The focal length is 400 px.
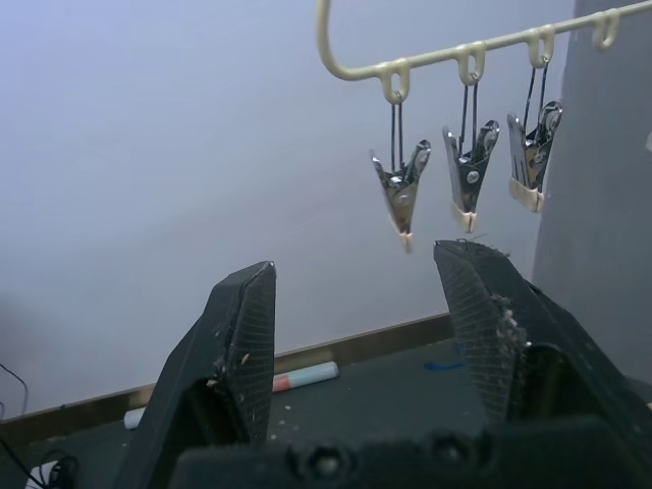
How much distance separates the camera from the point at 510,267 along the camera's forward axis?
7.8 cm

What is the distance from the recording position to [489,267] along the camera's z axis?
79 millimetres

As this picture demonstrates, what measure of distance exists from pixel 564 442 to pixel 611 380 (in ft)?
0.06

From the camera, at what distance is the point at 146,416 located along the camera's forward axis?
62mm

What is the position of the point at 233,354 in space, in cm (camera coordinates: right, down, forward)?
(-1.6, 1.8, 6.7)

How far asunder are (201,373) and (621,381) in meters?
0.07

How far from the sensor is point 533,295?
0.232 ft

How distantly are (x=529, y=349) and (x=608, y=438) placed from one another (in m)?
0.02

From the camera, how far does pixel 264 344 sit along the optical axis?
0.282 ft

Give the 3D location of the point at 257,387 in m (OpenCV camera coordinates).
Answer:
(-0.014, 0.028, 0.078)

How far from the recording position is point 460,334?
9.1cm

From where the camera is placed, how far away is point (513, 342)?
0.211 ft

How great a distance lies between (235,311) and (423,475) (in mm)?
42

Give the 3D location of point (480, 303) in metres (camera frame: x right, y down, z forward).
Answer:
(0.029, 0.011, 0.075)

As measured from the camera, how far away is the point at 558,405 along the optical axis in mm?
65

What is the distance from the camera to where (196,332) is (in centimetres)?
7.3

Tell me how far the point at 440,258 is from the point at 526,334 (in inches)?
1.63
